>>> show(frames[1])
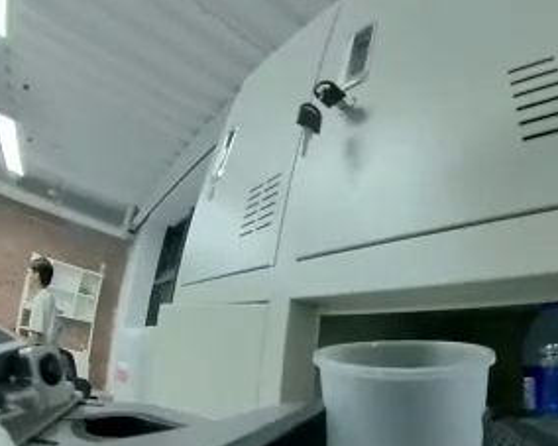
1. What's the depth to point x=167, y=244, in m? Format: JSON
{"estimate_m": 3.915}
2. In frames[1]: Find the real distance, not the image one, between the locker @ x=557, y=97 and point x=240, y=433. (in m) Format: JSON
{"estimate_m": 0.197}
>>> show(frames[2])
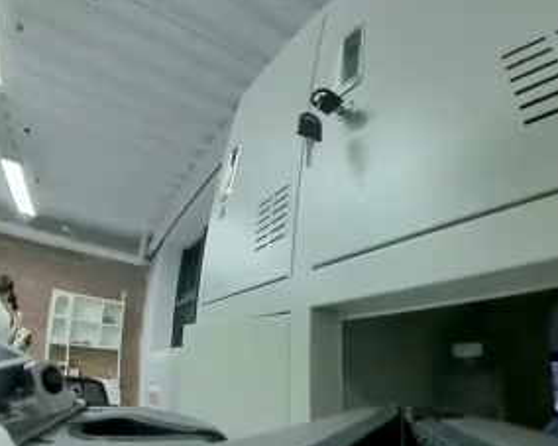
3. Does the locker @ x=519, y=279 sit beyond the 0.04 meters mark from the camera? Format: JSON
{"estimate": true}
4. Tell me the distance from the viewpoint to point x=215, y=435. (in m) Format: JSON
{"estimate_m": 0.143}
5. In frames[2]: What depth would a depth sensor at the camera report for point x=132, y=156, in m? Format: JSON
{"estimate_m": 2.796}
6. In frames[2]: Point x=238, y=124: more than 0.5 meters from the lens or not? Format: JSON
{"estimate": true}
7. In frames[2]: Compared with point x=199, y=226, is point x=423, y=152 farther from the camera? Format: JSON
{"estimate": false}
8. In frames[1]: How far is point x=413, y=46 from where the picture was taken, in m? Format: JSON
{"estimate_m": 0.221}
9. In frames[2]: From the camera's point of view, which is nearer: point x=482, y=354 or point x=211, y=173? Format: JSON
{"estimate": "point x=482, y=354"}
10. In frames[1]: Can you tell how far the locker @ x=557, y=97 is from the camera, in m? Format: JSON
{"estimate_m": 0.104}
